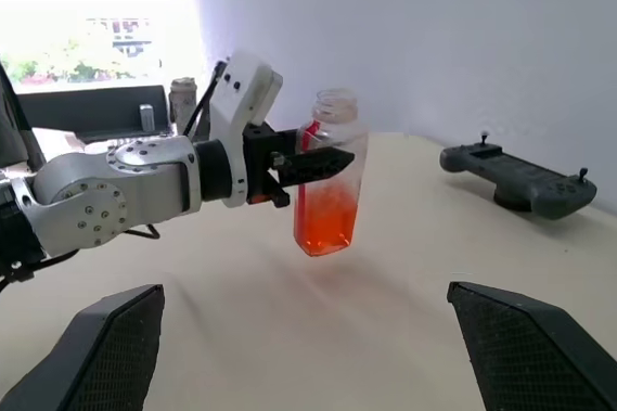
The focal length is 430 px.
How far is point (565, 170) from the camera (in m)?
0.602
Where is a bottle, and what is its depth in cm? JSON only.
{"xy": [326, 203], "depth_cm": 39.2}
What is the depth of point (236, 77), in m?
0.293
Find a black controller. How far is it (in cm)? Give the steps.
Pixel: (528, 187)
Edge pixels: (441, 152), (589, 203)
Apparent size = √((589 − 441)² + (203 − 152)²) = 157 px
Actual size ≈ 19.7 cm
Distance from the camera = focal length × actual size ÷ apparent size = 430 × 19.7 ÷ 157 = 54.0 cm
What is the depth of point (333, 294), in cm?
42.4
